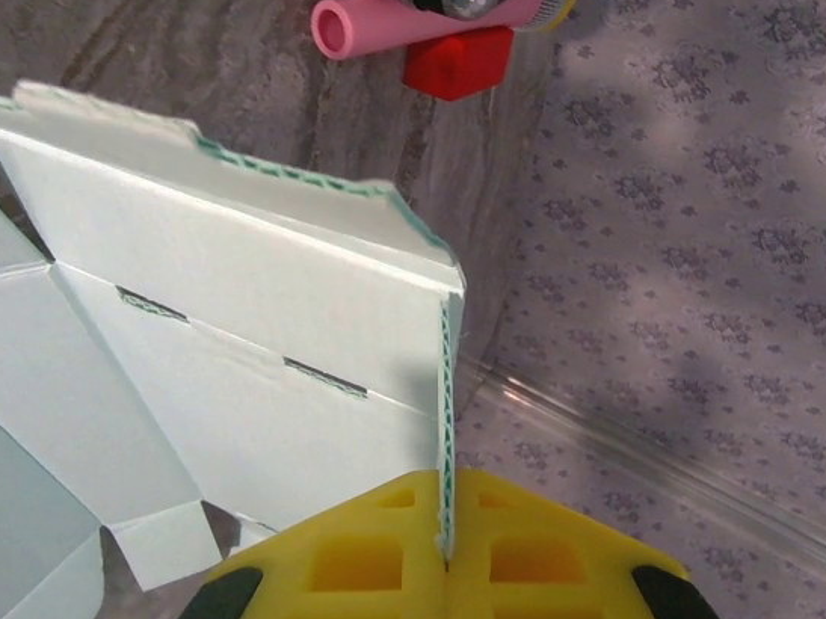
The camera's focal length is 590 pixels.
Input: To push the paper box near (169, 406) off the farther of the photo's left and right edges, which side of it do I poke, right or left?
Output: Left.
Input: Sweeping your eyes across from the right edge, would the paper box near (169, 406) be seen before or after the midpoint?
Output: After.
